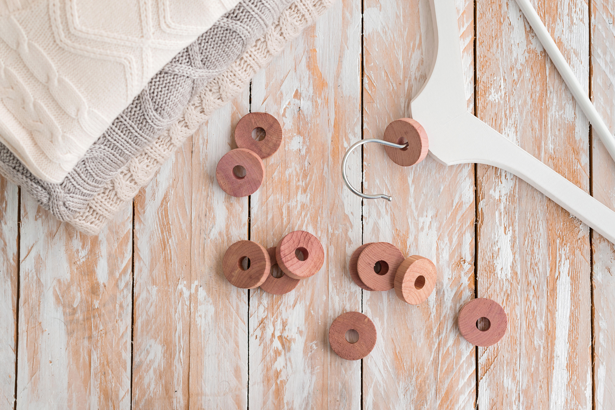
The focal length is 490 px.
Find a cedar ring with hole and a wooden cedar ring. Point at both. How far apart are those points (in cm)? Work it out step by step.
Cedar ring with hole: at (476, 314), depth: about 36.0 cm
Wooden cedar ring: at (377, 256), depth: about 35.1 cm
Gap across the image: about 8.6 cm
Depth gap = 36.0 - 35.1 = 0.9 cm
Total distance = sqrt(gap across the image^2 + depth gap^2) = sqrt(8.6^2 + 0.9^2) = 8.6 cm
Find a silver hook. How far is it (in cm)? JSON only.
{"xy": [346, 158], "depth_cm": 33.0}
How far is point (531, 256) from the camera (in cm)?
37.2
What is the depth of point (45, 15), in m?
0.28
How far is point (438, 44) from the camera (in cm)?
35.0
